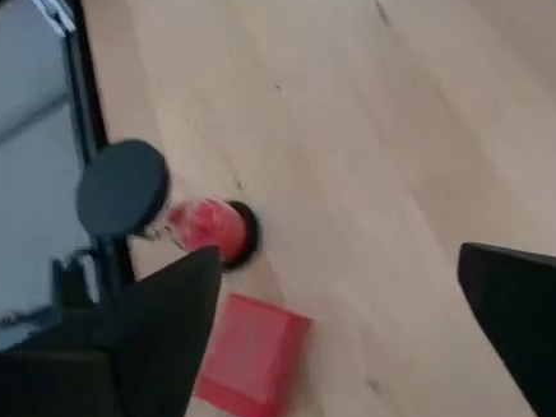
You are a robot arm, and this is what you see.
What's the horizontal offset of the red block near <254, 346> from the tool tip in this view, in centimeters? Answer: 3.7 centimeters to the left
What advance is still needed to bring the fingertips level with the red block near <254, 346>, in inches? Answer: 2.9 inches
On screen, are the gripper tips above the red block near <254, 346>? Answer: yes
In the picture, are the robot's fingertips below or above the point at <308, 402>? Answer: above
